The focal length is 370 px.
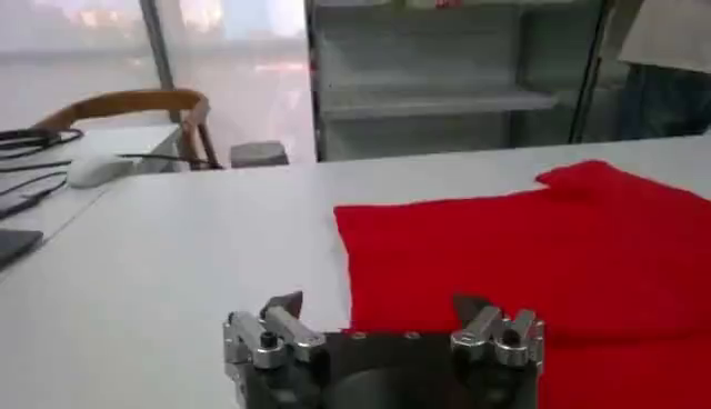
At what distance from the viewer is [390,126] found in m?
1.696

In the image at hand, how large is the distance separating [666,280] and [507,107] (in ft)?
3.739

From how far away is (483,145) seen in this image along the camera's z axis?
1782 mm

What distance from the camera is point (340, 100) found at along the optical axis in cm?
139.5

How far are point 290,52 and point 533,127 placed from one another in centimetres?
115.4

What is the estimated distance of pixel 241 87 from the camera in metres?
1.778

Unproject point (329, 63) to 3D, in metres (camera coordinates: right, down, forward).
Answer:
(-0.117, -0.621, 1.567)

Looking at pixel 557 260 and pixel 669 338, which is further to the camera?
pixel 557 260

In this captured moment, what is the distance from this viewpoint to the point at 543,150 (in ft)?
2.235

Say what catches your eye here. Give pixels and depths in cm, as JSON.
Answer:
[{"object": "shirt", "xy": [533, 243], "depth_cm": 40.4}]

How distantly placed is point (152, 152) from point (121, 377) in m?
0.601

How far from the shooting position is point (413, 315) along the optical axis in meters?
0.312

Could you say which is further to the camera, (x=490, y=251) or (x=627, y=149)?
(x=627, y=149)

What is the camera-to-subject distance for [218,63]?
172.3cm

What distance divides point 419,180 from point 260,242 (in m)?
0.273

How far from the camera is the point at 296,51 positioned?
5.607ft

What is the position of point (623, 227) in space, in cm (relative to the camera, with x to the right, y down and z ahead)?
(31.5, 2.2, 42.9)

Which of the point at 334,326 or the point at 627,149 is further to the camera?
the point at 627,149
